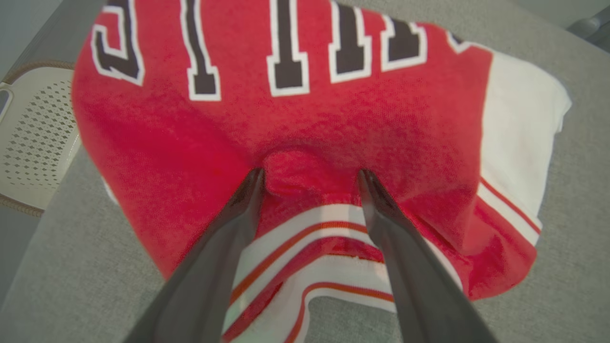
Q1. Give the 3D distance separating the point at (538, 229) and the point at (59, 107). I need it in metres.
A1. 0.713 meters

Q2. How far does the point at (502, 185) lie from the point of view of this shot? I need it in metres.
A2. 0.141 meters

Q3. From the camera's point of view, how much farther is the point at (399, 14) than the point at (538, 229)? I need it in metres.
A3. 0.053 meters

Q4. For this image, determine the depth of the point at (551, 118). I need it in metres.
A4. 0.144 meters

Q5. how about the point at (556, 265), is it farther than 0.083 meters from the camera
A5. Yes

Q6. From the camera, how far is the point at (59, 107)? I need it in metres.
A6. 0.437 meters

